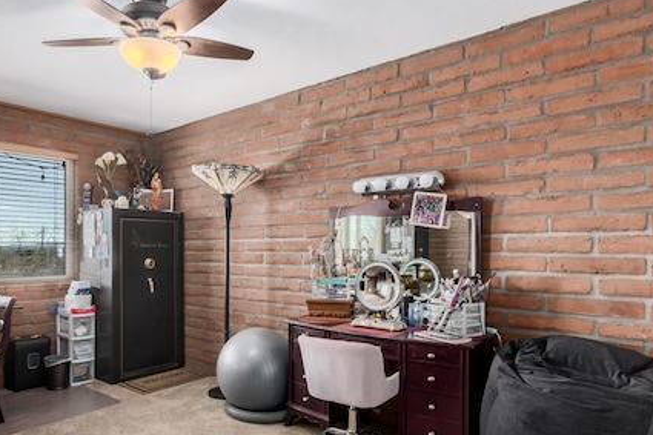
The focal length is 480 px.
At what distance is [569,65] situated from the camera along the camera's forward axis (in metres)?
2.85

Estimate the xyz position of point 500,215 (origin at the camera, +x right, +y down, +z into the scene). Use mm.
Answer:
(1012, 0, 3019)

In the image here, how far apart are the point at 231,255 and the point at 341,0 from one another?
252 cm

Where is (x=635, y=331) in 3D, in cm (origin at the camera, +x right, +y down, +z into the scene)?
(153, 58, 261)

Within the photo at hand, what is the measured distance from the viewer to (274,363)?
3.29m

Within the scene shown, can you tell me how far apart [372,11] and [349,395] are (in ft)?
6.86

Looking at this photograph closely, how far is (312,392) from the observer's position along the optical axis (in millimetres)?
2646

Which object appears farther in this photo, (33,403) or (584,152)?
(33,403)

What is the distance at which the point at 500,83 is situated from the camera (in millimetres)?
3058

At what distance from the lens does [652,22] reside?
2.66 m

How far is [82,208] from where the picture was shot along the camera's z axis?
454 cm

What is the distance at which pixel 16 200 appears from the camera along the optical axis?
162 inches

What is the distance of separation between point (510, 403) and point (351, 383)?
0.75 metres

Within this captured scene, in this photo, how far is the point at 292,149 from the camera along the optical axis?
13.1ft

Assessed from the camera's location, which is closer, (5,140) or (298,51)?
(298,51)

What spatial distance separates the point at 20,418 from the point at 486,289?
3301 millimetres

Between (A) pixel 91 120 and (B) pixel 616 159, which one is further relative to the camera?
(A) pixel 91 120

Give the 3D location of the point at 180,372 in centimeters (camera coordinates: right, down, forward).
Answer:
(-143, 152, 445)

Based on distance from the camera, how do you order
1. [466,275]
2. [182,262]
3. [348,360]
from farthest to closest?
[182,262] → [466,275] → [348,360]

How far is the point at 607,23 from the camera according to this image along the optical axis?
2766mm

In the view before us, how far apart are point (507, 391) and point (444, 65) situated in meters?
2.03

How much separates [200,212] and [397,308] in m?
2.40

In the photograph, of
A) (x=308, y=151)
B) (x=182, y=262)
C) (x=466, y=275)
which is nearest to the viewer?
(x=466, y=275)
